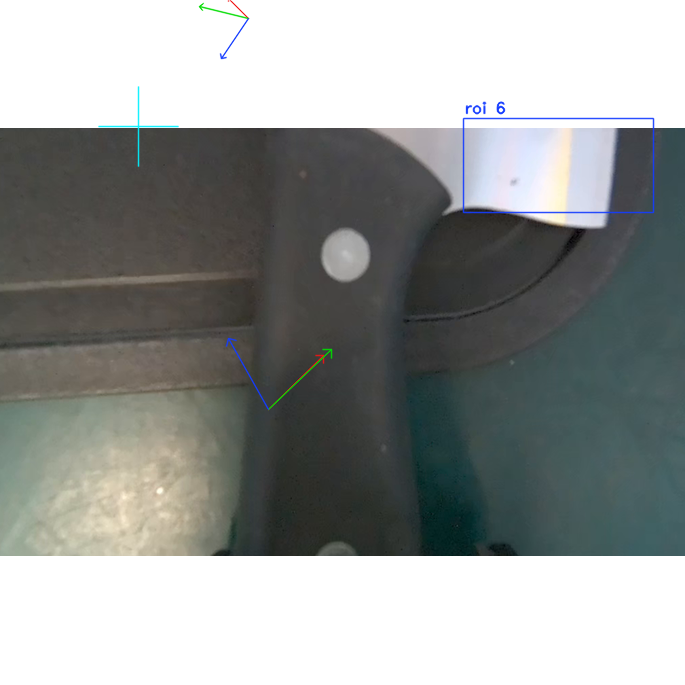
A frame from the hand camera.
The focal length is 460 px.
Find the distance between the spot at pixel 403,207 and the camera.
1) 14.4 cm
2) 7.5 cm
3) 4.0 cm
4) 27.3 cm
2
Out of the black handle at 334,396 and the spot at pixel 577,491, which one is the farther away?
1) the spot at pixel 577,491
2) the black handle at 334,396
1
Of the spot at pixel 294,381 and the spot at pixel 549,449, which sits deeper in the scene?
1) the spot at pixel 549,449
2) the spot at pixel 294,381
1
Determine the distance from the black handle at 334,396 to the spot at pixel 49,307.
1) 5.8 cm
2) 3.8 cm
1
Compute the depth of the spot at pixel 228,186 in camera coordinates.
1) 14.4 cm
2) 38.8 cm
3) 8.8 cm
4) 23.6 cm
3
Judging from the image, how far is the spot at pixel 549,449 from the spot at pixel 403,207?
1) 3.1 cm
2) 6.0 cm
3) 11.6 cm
2
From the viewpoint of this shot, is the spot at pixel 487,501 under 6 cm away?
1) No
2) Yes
1
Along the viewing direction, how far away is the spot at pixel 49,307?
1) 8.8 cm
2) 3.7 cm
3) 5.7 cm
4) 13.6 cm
1
